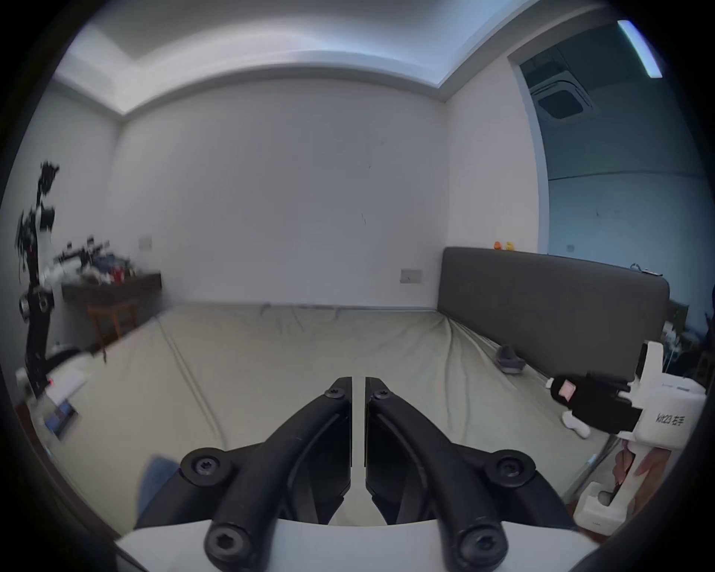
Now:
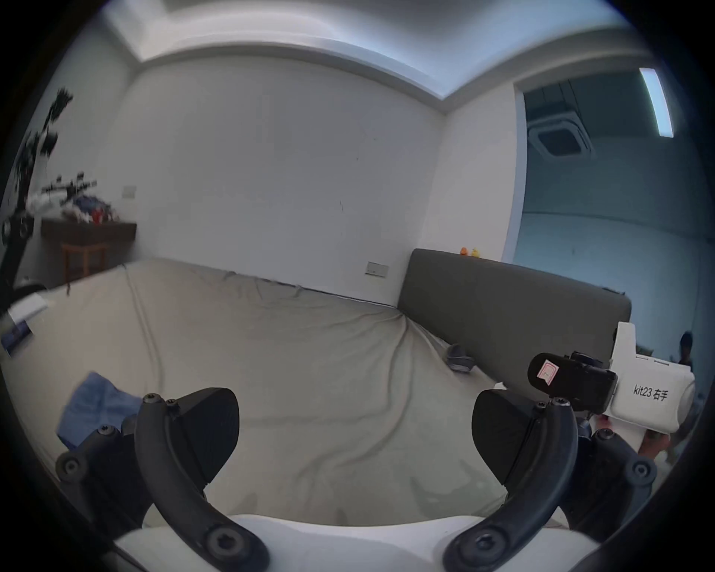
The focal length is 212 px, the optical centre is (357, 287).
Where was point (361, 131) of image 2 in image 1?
[365, 136]
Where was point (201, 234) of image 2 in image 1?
[228, 272]
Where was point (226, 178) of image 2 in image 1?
[241, 212]
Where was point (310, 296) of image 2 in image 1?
[350, 316]
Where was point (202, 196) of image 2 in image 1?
[220, 235]
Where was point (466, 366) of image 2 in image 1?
[517, 368]
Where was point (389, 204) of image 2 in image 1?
[411, 206]
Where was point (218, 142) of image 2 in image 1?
[223, 178]
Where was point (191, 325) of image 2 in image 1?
[240, 376]
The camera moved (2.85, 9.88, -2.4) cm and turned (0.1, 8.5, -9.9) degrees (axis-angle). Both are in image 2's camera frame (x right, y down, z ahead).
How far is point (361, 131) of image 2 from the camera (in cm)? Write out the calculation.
In image 1: (365, 136)
Lens distortion: too large to triangulate
Depth ≈ 132.7 cm
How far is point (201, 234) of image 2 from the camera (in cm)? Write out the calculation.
In image 1: (228, 272)
Lens distortion: too large to triangulate
Depth ≈ 120.6 cm
